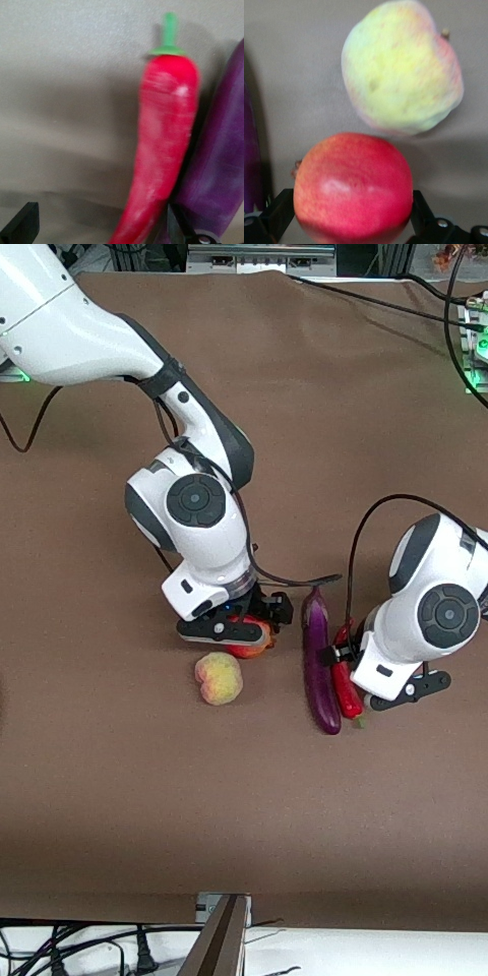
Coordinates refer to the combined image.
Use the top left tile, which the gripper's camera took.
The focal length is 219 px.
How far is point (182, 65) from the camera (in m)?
0.11
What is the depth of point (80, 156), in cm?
14.8
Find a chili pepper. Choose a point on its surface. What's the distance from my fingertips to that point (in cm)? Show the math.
Where the fingertips would meet: pixel (104, 207), depth ~ 16.4 cm
Chili pepper: pixel (160, 151), depth ~ 12.5 cm
Forward = object depth - fingertip depth = 12.5 - 16.4 = -3.9 cm
Right of the fingertips ~ 3.5 cm
Down from the fingertips ~ -4.7 cm
Total distance = sqrt(forward**2 + right**2 + down**2) = sqrt((-3.9)**2 + 3.5**2 + (-4.7)**2) = 7.0 cm
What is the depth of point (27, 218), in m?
0.13
